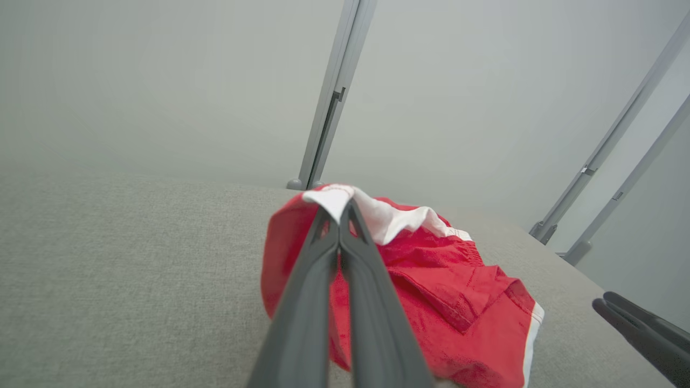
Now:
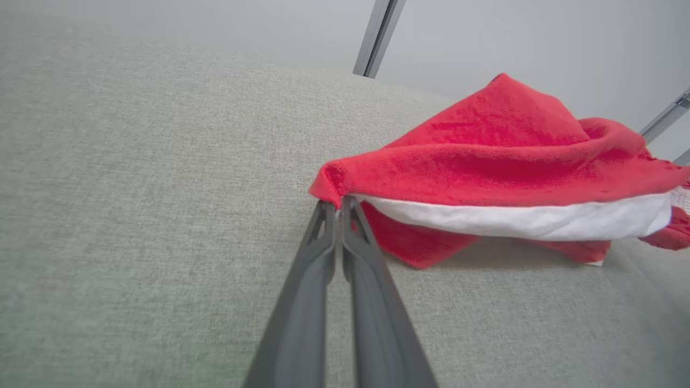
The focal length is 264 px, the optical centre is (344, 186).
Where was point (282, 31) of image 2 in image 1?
[228, 143]
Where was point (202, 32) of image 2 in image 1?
[147, 147]
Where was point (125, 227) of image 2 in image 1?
out of view
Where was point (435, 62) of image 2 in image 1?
[374, 159]
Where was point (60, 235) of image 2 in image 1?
out of view
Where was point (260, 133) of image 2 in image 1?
[182, 312]
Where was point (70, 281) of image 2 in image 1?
out of view
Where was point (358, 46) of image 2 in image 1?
[302, 151]
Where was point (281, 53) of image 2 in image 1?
[228, 161]
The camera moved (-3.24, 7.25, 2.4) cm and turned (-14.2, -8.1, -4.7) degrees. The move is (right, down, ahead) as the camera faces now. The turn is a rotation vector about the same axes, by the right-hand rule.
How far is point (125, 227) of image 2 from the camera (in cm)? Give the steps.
Match in image 1: out of view, so can't triangulate
Depth ≈ 12.3 cm
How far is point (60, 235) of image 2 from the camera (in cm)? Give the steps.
Match in image 1: out of view, so can't triangulate
Depth ≈ 11.2 cm
